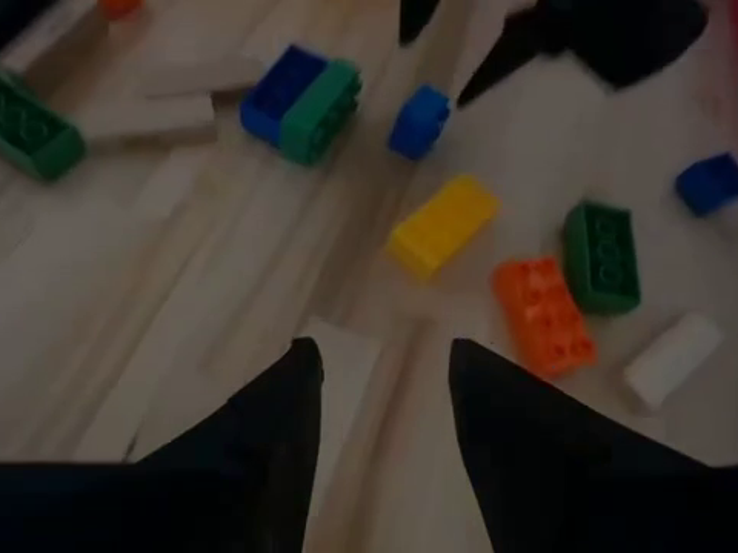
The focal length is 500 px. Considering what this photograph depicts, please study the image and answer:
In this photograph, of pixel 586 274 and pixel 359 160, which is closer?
pixel 586 274

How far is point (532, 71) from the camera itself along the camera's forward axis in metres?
0.387

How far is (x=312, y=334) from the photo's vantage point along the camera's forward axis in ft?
0.861

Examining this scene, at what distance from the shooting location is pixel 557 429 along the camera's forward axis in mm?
68

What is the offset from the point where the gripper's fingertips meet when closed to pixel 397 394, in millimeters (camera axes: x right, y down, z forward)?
(9, 40, 147)

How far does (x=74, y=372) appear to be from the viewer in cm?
23.1

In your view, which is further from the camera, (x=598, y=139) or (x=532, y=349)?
(x=598, y=139)

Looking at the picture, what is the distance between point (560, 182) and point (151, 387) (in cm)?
28.3

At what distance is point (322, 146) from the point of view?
0.304m

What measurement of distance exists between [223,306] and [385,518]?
13.2 cm

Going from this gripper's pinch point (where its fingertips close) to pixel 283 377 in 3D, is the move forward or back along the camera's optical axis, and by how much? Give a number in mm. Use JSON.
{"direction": "back", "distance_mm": 25}

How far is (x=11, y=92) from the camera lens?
0.269 metres

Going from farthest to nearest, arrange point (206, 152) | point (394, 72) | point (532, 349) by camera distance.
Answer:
point (394, 72) > point (206, 152) > point (532, 349)

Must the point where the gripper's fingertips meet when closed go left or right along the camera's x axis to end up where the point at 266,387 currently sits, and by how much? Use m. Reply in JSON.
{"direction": "left", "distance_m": 0.022}

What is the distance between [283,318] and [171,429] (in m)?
0.077

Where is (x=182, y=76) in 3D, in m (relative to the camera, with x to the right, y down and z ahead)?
(-0.117, -0.125, 0.306)

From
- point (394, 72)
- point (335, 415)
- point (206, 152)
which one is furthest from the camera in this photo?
point (394, 72)

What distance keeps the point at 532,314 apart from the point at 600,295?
0.138ft

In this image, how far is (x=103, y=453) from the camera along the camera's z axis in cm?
21.9

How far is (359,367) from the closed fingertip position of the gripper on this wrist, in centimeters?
15.2

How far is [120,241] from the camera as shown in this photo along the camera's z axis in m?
0.265

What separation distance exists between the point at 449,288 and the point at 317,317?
79 mm

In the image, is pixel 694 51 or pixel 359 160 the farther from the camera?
pixel 694 51

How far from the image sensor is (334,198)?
30.2cm

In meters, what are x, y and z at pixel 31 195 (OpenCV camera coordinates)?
(-0.188, -0.045, 0.267)

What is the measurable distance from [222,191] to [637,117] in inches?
12.30

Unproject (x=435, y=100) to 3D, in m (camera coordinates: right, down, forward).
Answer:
(0.041, -0.108, 0.308)
